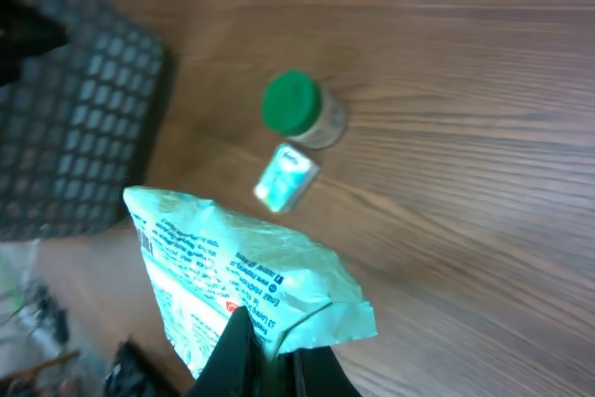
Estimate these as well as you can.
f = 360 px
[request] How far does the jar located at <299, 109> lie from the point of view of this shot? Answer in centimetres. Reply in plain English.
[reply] From the viewpoint of this photo, the jar located at <299, 109> is 36.1 cm away.
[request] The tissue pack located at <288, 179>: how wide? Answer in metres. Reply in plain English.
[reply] For the tissue pack located at <288, 179>, the width is 0.055 m.
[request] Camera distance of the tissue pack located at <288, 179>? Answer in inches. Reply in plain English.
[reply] The camera is separated from the tissue pack located at <288, 179> by 16.6 in.
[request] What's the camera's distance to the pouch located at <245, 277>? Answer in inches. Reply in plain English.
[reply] Along the camera's viewing axis, the pouch located at <245, 277> is 3.5 in out.
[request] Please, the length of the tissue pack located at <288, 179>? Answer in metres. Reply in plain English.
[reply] The true length of the tissue pack located at <288, 179>, not its pixel size, is 0.080 m.
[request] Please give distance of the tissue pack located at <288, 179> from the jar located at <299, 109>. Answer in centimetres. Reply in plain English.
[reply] The real-world distance between the tissue pack located at <288, 179> and the jar located at <299, 109> is approximately 9.2 cm.
